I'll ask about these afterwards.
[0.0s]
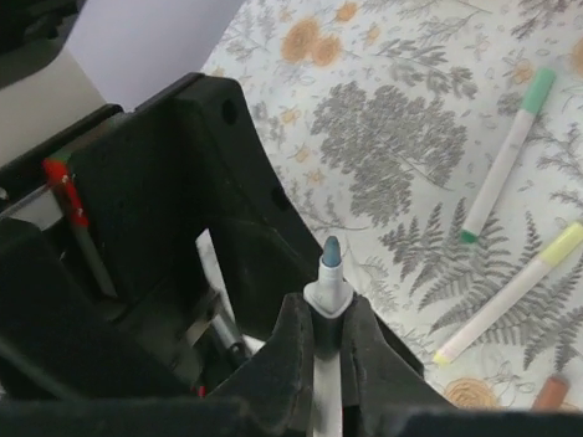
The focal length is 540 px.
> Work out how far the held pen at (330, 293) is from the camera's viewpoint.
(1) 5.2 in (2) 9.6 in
1
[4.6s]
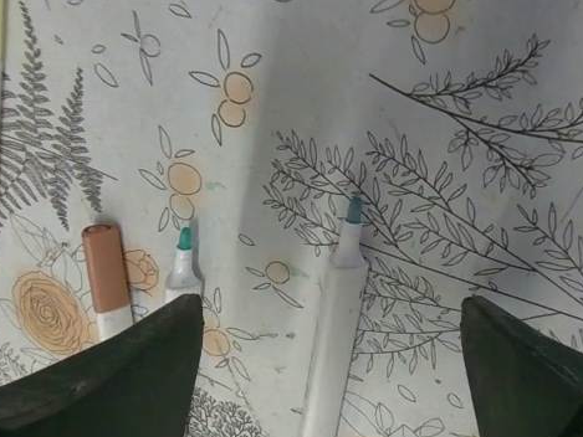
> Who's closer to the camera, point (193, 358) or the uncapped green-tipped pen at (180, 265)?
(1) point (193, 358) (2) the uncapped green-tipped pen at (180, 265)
1
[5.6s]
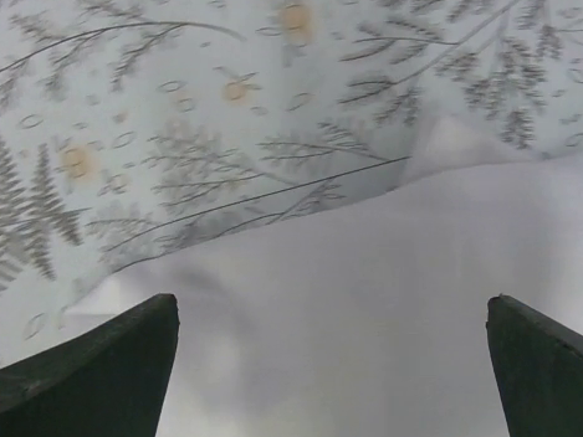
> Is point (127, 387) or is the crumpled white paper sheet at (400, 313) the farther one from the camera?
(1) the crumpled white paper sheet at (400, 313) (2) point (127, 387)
1
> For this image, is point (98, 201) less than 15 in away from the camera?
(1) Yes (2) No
1
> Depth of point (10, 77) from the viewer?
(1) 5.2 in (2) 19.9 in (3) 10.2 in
3
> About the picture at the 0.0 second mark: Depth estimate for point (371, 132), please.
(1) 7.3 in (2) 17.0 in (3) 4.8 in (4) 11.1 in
2
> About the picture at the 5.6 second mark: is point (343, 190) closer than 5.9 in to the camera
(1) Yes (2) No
2
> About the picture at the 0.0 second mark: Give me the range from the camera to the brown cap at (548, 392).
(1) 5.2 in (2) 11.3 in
2
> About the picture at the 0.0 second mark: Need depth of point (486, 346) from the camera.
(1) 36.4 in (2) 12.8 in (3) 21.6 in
2
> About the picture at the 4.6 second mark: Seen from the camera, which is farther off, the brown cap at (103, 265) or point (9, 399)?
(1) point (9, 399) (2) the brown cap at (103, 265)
2
